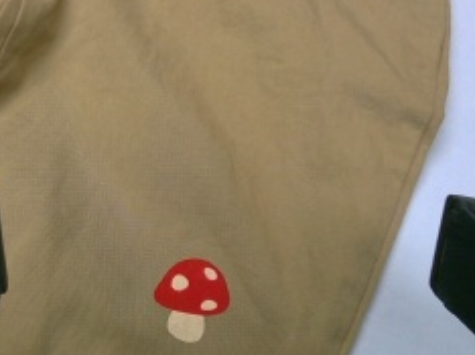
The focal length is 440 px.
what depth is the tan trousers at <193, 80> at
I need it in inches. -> Depth: 7.7 in.
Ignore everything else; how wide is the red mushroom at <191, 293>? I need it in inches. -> Around 1.0 in, I'd say.
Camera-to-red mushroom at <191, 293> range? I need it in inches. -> The depth is 5.7 in.
